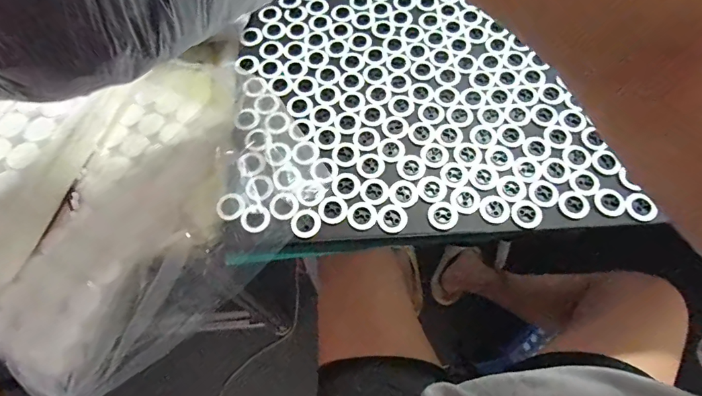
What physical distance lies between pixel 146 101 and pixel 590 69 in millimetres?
442

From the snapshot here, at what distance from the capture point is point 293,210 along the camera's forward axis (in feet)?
1.295

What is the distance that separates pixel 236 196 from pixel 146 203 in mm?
91

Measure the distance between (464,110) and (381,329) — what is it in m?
0.320

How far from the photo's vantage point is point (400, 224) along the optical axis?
15.44 inches

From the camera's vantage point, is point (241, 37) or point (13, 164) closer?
point (13, 164)

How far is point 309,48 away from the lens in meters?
0.484

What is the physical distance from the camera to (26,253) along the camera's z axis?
372 mm

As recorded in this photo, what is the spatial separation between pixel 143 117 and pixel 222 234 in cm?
17.5

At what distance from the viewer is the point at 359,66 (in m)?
0.473

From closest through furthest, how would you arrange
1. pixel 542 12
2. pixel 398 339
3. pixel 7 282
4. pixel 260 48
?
pixel 542 12, pixel 7 282, pixel 260 48, pixel 398 339

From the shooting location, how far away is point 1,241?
353 mm

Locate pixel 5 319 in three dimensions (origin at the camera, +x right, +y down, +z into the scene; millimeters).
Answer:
(-304, 106, 354)

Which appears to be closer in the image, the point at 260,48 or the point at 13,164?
the point at 13,164

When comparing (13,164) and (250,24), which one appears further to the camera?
(250,24)

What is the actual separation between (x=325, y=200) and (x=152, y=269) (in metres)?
0.173

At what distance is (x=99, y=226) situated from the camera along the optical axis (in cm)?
39.2

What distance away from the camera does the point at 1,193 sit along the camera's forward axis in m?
0.351

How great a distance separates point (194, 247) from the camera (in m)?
0.383

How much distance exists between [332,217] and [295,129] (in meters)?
0.109

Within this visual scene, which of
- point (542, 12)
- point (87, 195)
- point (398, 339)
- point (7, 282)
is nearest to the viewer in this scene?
point (542, 12)

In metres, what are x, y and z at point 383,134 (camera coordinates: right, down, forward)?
(0.034, -0.067, 0.434)

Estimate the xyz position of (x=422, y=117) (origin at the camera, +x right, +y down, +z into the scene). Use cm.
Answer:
(7.9, -8.8, 44.5)
